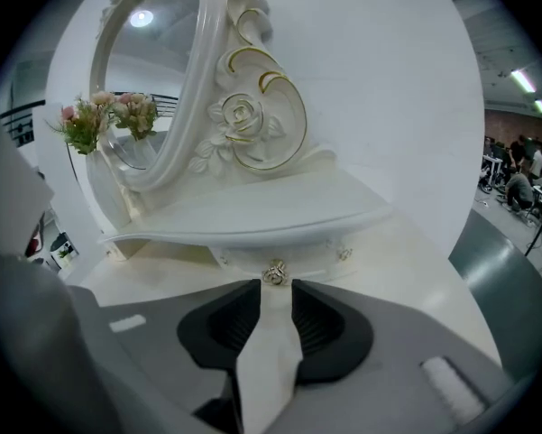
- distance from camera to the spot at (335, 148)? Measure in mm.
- 167mm
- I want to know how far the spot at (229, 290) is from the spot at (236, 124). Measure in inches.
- 7.2in
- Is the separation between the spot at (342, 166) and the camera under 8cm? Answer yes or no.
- no
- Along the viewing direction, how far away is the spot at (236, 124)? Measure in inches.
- 6.0in
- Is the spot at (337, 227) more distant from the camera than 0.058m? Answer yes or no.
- yes
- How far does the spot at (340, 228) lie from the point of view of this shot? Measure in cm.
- 8.8cm
